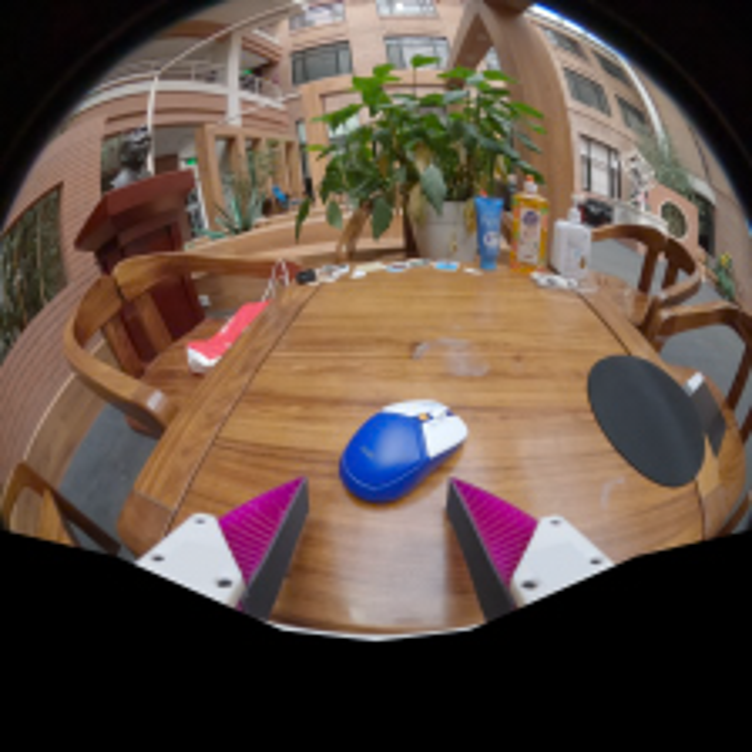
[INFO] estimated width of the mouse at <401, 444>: 6 centimeters
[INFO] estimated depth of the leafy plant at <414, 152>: 76 centimeters
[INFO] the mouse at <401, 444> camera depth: 20 centimeters
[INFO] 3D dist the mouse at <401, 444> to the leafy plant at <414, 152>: 97 centimeters
